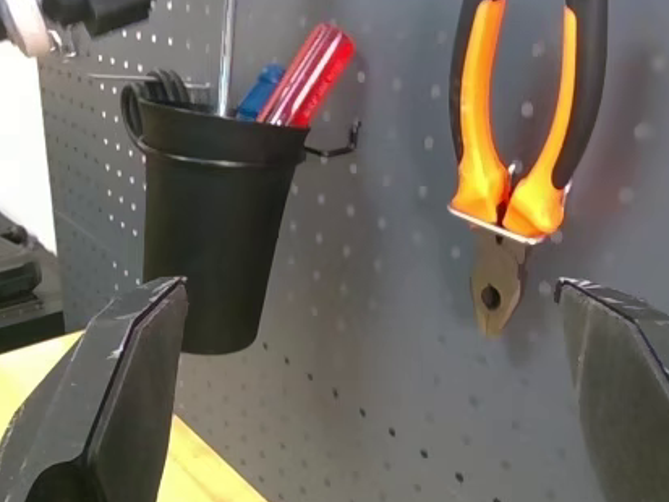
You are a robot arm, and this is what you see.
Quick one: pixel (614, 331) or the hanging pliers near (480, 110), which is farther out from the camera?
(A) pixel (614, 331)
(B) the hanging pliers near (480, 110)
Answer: (B) the hanging pliers near (480, 110)
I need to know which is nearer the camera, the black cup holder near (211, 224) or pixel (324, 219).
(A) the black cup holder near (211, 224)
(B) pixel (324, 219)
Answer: (A) the black cup holder near (211, 224)
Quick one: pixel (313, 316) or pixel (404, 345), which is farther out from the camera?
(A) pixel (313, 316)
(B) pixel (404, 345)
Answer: (A) pixel (313, 316)
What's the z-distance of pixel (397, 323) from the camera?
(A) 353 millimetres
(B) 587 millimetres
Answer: (A) 353 millimetres
